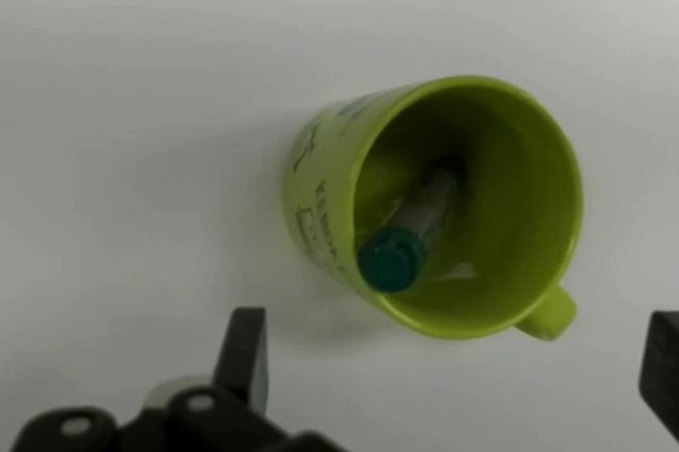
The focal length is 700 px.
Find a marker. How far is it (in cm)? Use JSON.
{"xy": [394, 254], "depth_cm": 19.6}
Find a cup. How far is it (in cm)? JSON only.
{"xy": [492, 269], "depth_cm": 24.6}
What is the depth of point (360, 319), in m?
0.315
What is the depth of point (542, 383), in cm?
34.9
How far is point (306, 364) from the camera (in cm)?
31.2
